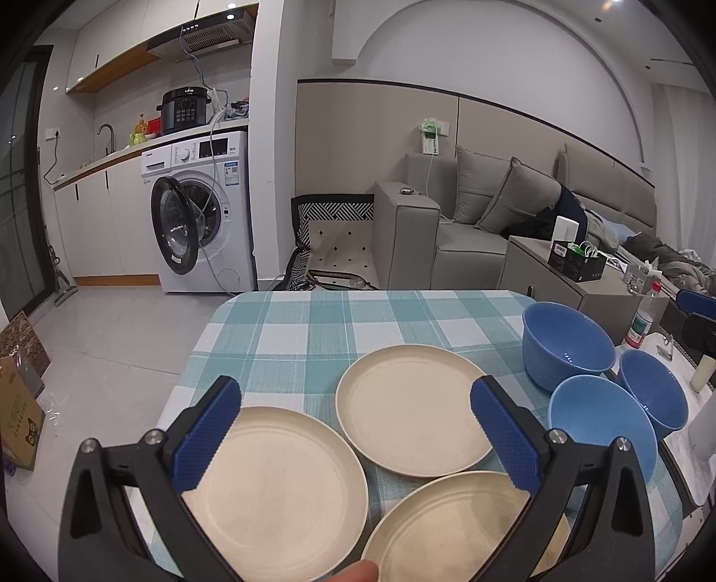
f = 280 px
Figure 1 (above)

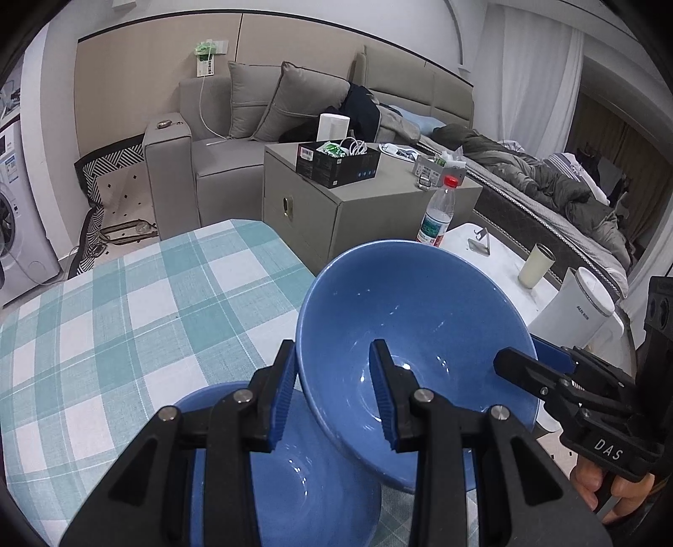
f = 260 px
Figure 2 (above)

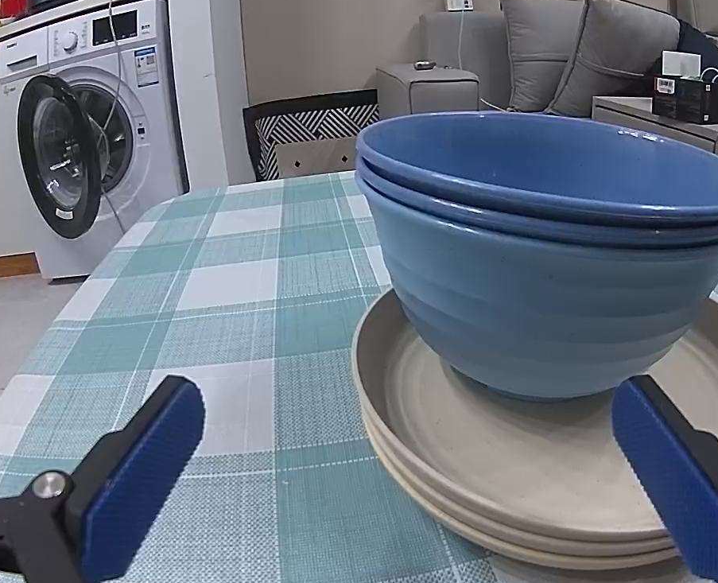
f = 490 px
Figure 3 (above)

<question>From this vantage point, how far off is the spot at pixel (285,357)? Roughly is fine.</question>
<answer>28 centimetres</answer>
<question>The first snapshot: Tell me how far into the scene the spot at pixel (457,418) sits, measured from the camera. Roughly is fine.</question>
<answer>29 centimetres</answer>
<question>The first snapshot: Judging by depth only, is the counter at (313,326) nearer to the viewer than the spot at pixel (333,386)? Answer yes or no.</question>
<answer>No</answer>
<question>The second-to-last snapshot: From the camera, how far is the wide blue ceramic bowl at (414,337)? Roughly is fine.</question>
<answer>20 centimetres</answer>
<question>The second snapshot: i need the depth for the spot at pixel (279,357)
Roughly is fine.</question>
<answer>10 centimetres</answer>
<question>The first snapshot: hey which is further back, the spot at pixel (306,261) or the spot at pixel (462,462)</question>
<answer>The spot at pixel (306,261)</answer>
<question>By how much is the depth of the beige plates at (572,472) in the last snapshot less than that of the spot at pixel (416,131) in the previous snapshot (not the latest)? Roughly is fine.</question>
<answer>109 centimetres</answer>
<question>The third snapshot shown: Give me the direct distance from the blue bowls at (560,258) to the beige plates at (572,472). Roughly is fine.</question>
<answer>9 centimetres</answer>
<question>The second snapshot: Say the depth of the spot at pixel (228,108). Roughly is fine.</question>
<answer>114 centimetres</answer>
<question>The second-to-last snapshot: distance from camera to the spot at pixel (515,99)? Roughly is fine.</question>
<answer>179 centimetres</answer>
